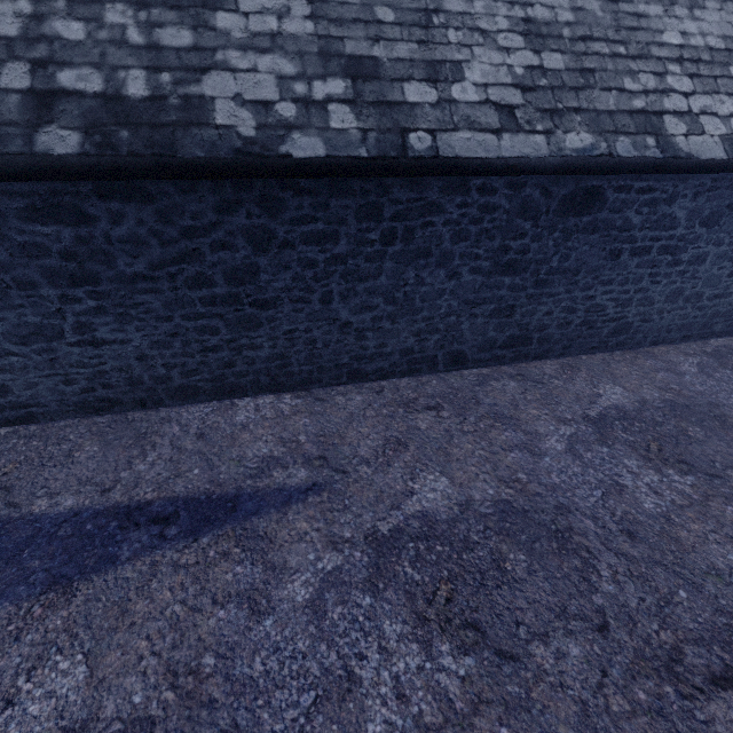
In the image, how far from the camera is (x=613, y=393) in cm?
531

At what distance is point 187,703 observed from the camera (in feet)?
8.12

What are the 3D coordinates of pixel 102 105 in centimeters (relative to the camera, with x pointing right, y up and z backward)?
(-231, 228, -320)

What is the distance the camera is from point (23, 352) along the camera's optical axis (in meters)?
4.02

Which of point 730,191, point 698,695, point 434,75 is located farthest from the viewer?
point 730,191

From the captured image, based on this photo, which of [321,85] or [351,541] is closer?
[351,541]

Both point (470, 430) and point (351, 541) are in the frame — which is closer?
point (351, 541)

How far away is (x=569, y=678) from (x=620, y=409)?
3.54 m

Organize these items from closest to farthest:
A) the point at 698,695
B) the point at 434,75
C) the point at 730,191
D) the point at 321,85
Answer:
the point at 698,695 < the point at 321,85 < the point at 434,75 < the point at 730,191

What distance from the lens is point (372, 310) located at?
186 inches

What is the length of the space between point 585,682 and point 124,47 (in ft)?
21.2

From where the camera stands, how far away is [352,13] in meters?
3.89

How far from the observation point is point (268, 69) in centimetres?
358

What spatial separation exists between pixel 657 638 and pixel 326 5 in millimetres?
6572

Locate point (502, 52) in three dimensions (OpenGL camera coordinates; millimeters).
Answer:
(1542, 3572, -4164)

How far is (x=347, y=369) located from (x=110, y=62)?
3923 mm

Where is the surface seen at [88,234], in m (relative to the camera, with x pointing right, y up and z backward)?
(-2.68, 1.28, -3.53)

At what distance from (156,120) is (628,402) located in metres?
6.45

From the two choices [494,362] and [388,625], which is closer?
[388,625]

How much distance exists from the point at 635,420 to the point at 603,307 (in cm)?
180

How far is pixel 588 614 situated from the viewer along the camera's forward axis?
2973 mm

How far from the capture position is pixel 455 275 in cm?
471

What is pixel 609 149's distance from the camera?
413 centimetres
